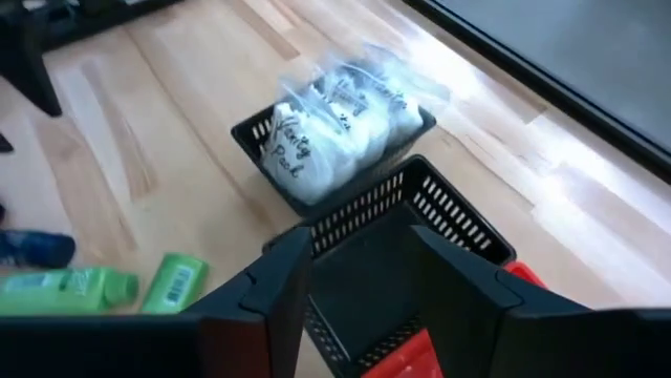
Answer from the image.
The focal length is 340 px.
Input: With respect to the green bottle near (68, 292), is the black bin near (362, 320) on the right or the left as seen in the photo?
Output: right
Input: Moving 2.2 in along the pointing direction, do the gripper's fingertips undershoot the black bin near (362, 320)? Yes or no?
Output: yes
